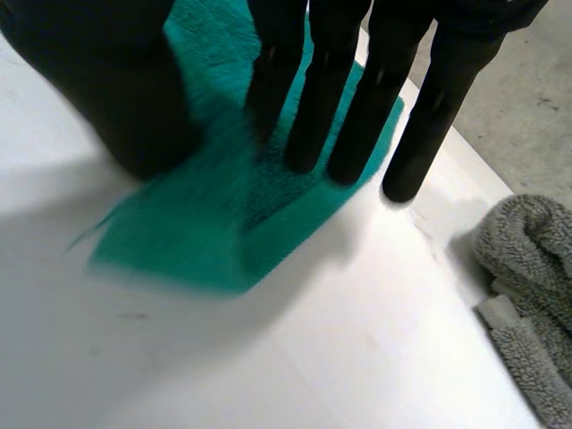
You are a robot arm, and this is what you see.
The depth of the spot at [263, 341] is 11.5 centimeters.
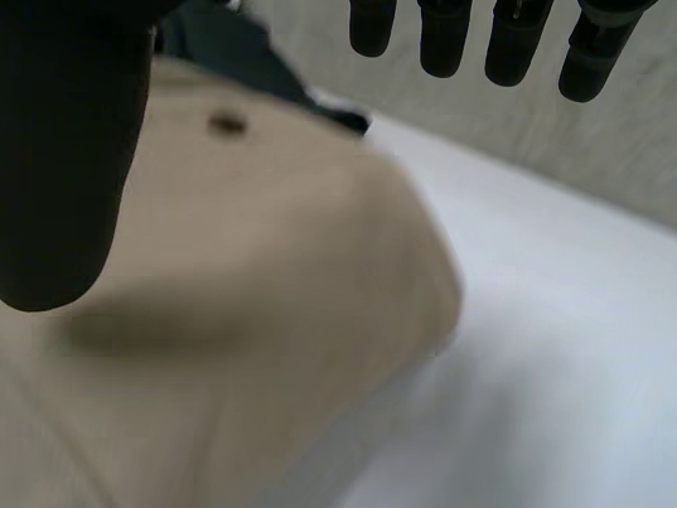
The depth of the spot at [414, 395] is 23.0 centimeters.
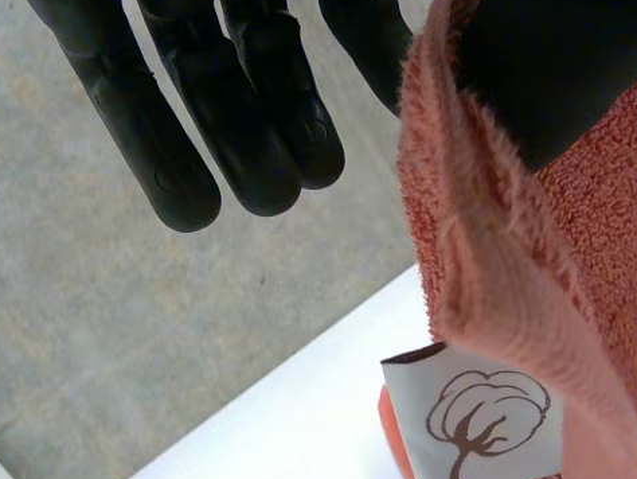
The depth of the spot at [347, 77] is 66.7 centimeters.
